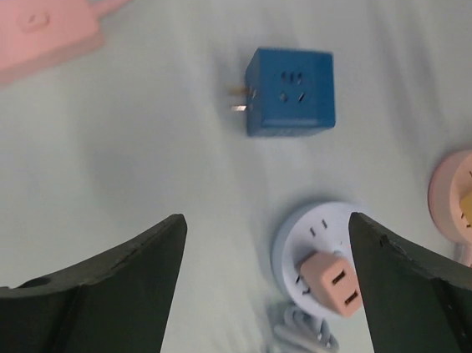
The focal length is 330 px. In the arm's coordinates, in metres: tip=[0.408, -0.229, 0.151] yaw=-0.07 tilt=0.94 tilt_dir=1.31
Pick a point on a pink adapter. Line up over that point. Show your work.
Pink adapter: pixel (332, 283)
Spot straight below the gripper: (228, 210)
Offset right in the picture ~ 0.066 m
Offset up in the picture ~ -0.051 m
Picture right, in the arm's axes = (cos(yaw), sin(yaw)) = (cos(-0.07), sin(-0.07)) = (0.998, -0.070)
Picture up, in the arm's axes = (-sin(yaw), cos(yaw)) = (0.070, 0.998)
Move = offset right * picture right + offset up * picture up = 0.066 * (0.998, -0.070) + (-0.051) * (0.070, 0.998) = (0.062, -0.056) m
New position = tip + move = (0.408, -0.229) + (0.062, -0.056) = (0.470, -0.285) m
Length of the move = sqrt(0.062**2 + (-0.056)**2) = 0.084 m
Lined up before moving (within 0.02 m)? 0.084 >= 0.02, so no
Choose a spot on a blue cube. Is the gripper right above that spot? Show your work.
Blue cube: pixel (291, 92)
Spot straight below the gripper: (228, 210)
Offset right in the picture ~ 0.040 m
Offset up in the picture ~ 0.089 m
Picture right, in the arm's axes = (cos(yaw), sin(yaw)) = (cos(-0.07), sin(-0.07)) = (0.998, -0.070)
Picture up, in the arm's axes = (-sin(yaw), cos(yaw)) = (0.070, 0.998)
Move = offset right * picture right + offset up * picture up = 0.040 * (0.998, -0.070) + 0.089 * (0.070, 0.998) = (0.046, 0.086) m
New position = tip + move = (0.408, -0.229) + (0.046, 0.086) = (0.454, -0.143) m
Length of the move = sqrt(0.046**2 + 0.086**2) = 0.098 m
Lined up (within 0.02 m)? 0.098 >= 0.02, so no
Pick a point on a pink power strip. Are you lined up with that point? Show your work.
Pink power strip: pixel (42, 27)
Spot straight below the gripper: (228, 210)
Offset right in the picture ~ -0.134 m
Offset up in the picture ~ 0.132 m
Picture right, in the arm's axes = (cos(yaw), sin(yaw)) = (cos(-0.07), sin(-0.07)) = (0.998, -0.070)
Picture up, in the arm's axes = (-sin(yaw), cos(yaw)) = (0.070, 0.998)
Move = offset right * picture right + offset up * picture up = -0.134 * (0.998, -0.070) + 0.132 * (0.070, 0.998) = (-0.124, 0.141) m
New position = tip + move = (0.408, -0.229) + (-0.124, 0.141) = (0.284, -0.088) m
Length of the move = sqrt((-0.124)**2 + 0.141**2) = 0.188 m
Lined up (within 0.02 m)? 0.188 >= 0.02, so no
